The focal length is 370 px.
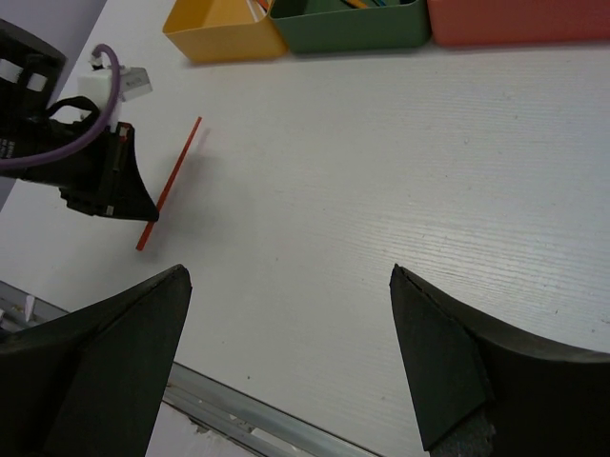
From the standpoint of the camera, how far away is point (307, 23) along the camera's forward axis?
0.423 metres

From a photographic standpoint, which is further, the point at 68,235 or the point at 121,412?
the point at 68,235

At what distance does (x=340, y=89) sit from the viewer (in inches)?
17.04

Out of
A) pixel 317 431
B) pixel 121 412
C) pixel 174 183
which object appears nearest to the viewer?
pixel 121 412

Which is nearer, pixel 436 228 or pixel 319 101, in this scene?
pixel 436 228

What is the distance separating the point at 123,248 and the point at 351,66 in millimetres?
371

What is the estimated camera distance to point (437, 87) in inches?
15.05

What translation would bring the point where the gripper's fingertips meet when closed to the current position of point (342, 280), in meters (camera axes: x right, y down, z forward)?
(0.042, 0.027, 0.206)

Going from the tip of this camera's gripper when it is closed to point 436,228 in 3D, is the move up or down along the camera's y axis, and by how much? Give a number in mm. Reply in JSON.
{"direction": "up", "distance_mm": 22}

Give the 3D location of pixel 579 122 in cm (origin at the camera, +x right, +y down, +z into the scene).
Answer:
(23.4, -9.6, 31.5)

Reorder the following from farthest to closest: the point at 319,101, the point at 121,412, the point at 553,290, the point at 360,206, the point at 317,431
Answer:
the point at 319,101, the point at 360,206, the point at 317,431, the point at 553,290, the point at 121,412

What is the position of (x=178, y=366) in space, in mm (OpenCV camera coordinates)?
(-137, 143, 402)

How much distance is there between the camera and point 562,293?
280mm

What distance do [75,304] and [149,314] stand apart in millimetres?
475

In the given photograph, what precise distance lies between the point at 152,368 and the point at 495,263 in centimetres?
28.0

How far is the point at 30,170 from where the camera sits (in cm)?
32.0

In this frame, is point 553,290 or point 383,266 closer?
point 553,290

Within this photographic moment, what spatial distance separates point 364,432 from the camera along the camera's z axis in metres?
0.304

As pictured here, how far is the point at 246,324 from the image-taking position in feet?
1.252

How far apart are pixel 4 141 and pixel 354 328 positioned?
329 mm

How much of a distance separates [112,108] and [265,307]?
234mm

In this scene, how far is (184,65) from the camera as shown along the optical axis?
1.881 ft

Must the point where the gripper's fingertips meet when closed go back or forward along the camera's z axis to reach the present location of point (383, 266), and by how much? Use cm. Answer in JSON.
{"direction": "forward", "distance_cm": 19.4}

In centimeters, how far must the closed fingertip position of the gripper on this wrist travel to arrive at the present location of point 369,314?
20.3

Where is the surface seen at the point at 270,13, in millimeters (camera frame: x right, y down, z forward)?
(-42, -263, 440)

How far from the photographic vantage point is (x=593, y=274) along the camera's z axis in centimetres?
27.6

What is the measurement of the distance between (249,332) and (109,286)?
0.228m
